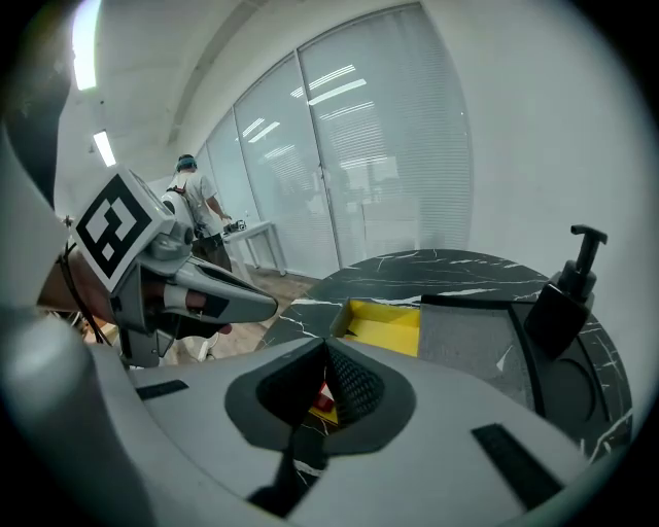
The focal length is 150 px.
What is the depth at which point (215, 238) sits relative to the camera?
131.9 centimetres

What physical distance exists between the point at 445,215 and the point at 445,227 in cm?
8.8

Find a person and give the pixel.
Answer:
(195,210)

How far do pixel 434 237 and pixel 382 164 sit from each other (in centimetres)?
64.2

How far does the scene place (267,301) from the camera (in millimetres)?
144

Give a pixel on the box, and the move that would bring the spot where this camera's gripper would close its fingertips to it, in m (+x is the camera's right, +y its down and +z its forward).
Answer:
(388, 325), offset (0.114, 0.065, 0.153)

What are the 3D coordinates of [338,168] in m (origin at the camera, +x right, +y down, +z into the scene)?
(0.070, -0.748, 1.140)

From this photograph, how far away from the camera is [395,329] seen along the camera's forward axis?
9.74 inches

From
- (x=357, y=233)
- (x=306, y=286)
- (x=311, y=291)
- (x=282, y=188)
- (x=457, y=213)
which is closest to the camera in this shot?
(x=311, y=291)

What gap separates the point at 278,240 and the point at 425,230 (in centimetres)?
164.0

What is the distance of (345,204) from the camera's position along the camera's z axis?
49.68 inches

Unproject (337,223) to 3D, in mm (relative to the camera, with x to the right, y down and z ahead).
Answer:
(70, -340, 1392)

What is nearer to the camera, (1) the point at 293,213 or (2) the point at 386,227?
(2) the point at 386,227

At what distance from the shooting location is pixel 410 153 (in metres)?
0.835

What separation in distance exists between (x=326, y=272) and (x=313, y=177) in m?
0.993

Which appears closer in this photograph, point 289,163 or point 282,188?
point 289,163

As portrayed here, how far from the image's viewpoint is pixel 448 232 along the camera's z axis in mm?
925

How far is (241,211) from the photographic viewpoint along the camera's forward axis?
6.915 ft

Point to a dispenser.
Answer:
(563, 297)

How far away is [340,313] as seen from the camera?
25.1 cm
